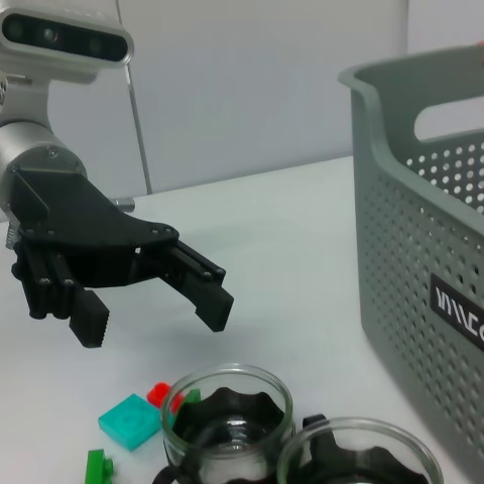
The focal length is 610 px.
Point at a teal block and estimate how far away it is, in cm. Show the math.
Pixel: (132, 420)
Opposite edges: (112, 437), (153, 405)
Size in the image = sqrt((153 - 112)**2 + (437 - 405)**2) = 52 px
Physical size ~ 3.2 cm
Distance from the camera = focal length * physical size / size in the image = 610 * 3.2 / 52 = 37.5 cm
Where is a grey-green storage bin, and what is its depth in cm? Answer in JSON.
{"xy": [438, 209], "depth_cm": 29.2}
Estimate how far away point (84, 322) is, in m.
0.304
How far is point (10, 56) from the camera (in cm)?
38.6
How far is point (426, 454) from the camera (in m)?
0.293
